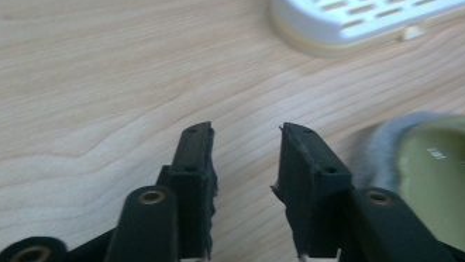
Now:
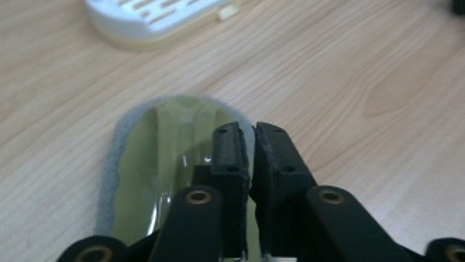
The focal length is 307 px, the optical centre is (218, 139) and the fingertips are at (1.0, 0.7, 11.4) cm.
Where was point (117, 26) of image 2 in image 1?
[308, 24]
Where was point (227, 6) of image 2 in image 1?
[412, 26]
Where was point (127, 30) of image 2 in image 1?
[315, 31]
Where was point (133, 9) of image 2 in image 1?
[320, 10]
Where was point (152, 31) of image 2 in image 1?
[341, 37]
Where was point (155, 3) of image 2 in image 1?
[341, 9]
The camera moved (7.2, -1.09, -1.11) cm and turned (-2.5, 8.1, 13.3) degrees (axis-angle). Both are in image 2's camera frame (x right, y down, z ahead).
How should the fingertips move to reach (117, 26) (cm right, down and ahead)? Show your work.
Match in image 1: (308, 24)
Lens distortion: small
Without the rotation = (308, 24) rotated by (2.5, -8.1, -13.3) degrees = (234, -1)
Shift in x = 234 - 117 = 117 px
Pixels from centre = 234 - 218 = 16 px
Depth = (focal length * move right - pixels from centre * move ahead) / shift = (307 * 7.2 - 16 * (-1.11)) / 117 = (2210.4 - (-17.76)) / 117 = 2228.16 / 117 = 19.0 cm
Right of the camera = (x - centre x) * depth / focal length = (117 - 218) * 19.0 / 307 = -6.3 cm
Down from the camera = (y - centre y) * depth / focal length = (26 - 139) * 19.0 / 307 = -7.0 cm
From the fingertips = (right, down, depth) - fingertips = (-6.3, -7.0, 19.0) - (1.0, 0.7, 11.4) = (-7.3, -7.7, 7.6) cm
Between the fingers? no
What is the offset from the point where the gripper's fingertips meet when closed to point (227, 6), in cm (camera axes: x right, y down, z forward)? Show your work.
Match in image 1: (412, 26)
Lens distortion: small
Without the rotation = (412, 26) rotated by (2.5, -8.1, -13.3) degrees = (329, -16)
Shift in x = 329 - 227 = 102 px
Pixels from centre = 329 - 218 = 111 px
Depth = (focal length * move right - pixels from centre * move ahead) / shift = (307 * 7.2 - 111 * (-1.11)) / 102 = (2210.4 - (-123.21)) / 102 = 2333.61 / 102 = 22.9 cm
Right of the camera = (x - centre x) * depth / focal length = (227 - 218) * 22.9 / 307 = 0.7 cm
Down from the camera = (y - centre y) * depth / focal length = (6 - 139) * 22.9 / 307 = -9.9 cm
From the fingertips = (right, down, depth) - fingertips = (0.7, -9.9, 22.9) - (1.0, 0.7, 11.4) = (-0.3, -10.6, 11.5) cm
Between the fingers? no
